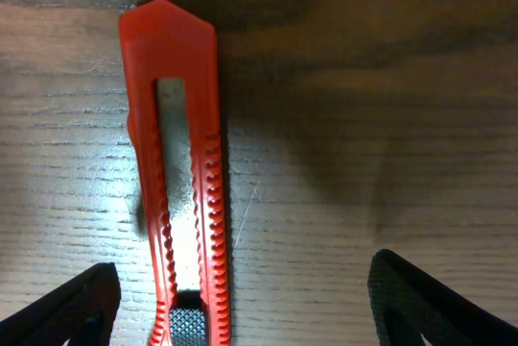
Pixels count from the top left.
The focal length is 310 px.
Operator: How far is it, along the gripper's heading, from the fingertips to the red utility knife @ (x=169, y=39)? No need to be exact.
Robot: 1 cm
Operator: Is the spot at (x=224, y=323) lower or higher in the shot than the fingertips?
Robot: Lower
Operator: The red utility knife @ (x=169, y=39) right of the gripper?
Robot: No
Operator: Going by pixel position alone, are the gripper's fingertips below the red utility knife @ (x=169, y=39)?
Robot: Yes
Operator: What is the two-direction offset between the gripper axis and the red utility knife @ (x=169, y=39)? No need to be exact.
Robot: 2 cm to the left / 7 cm up
